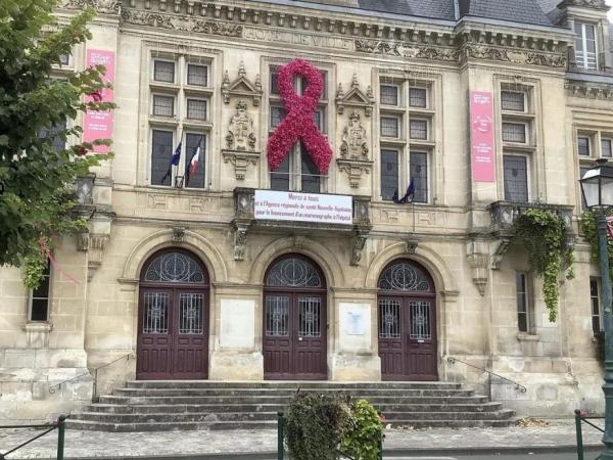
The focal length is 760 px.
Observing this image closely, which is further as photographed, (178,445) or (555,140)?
(555,140)

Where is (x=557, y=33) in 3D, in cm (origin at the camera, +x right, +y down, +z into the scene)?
(667, -524, 2023)

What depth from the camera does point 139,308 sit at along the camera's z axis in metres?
17.2

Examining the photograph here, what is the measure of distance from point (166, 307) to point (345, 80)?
7.21m

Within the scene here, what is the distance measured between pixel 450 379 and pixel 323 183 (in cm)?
568

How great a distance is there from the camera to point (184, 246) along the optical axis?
57.5 feet

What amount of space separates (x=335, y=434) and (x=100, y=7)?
41.7 ft

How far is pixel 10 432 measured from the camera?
46.3 feet

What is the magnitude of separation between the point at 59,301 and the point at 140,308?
1.86m

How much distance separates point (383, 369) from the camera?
60.6 feet

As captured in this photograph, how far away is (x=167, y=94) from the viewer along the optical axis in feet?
59.8

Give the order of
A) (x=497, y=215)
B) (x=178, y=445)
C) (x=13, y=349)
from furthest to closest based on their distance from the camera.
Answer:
(x=497, y=215) → (x=13, y=349) → (x=178, y=445)

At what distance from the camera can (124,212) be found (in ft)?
56.3

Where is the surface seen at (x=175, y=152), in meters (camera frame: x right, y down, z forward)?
(-3.06, -1.80, 17.54)

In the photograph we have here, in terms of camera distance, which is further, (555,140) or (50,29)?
(555,140)

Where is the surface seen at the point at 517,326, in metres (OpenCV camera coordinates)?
(5.26, 2.41, 18.94)

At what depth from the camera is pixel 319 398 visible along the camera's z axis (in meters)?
8.47

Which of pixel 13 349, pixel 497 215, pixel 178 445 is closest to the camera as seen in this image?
pixel 178 445

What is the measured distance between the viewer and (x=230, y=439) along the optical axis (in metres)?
13.8

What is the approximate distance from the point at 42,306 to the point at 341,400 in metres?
9.97

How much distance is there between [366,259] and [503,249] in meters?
3.38

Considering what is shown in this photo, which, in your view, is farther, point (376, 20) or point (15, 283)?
point (376, 20)

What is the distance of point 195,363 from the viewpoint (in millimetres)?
17333
